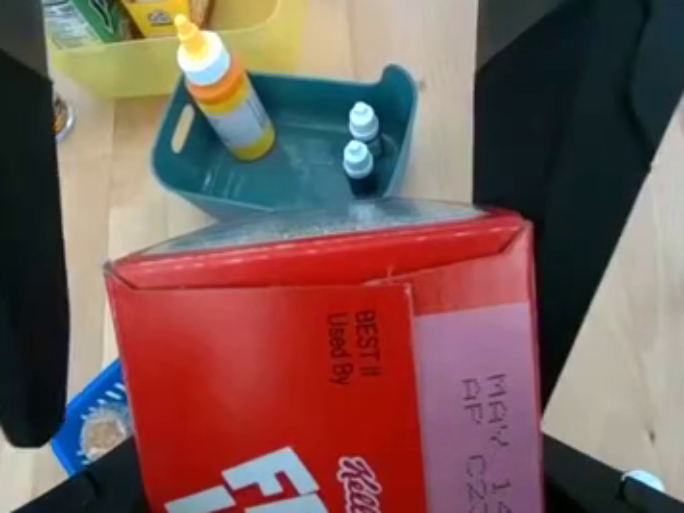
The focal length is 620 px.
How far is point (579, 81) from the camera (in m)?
0.066
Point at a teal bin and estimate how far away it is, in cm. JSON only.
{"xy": [231, 170], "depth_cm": 43.8}
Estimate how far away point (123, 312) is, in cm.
6.6
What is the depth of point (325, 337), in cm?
6.4
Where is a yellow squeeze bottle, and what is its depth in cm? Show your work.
Pixel: (223, 93)
Edges: (194, 103), (244, 70)
Span in pixels = √((244 - 194)² + (103 - 70)²) = 60 px
True span ≈ 3.5 cm
Depth = focal length × true span / span in pixels = 620 × 3.5 / 60 = 36.2 cm
